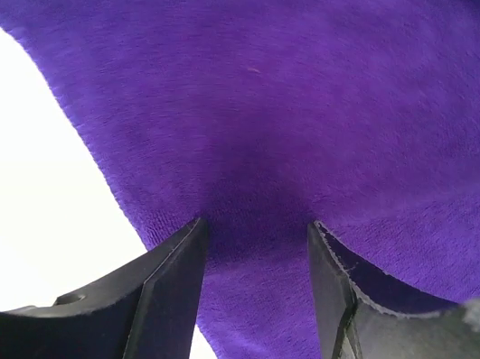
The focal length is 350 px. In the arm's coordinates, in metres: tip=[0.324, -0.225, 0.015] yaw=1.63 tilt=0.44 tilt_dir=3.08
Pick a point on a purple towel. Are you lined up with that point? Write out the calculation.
Purple towel: pixel (264, 93)
Going straight down, the gripper lands at: (255, 226)
Offset right in the image ≈ 0.003 m
Offset up in the image ≈ 0.056 m
Image right, in the arm's axes = (cos(yaw), sin(yaw)) = (cos(1.63), sin(1.63)) = (-0.059, 0.998)
Image up, in the arm's axes = (-sin(yaw), cos(yaw)) = (-0.998, -0.059)
Move = offset right · image right + offset up · image up = 0.003 · (-0.059, 0.998) + 0.056 · (-0.998, -0.059) = (-0.056, 0.000) m
Target = tip + move = (0.324, -0.225) + (-0.056, 0.000) = (0.268, -0.225) m
Length of the move = √((-0.056)² + 0.000²) = 0.056 m
Lined up (within 0.02 m)? 0.056 ≥ 0.02, so no
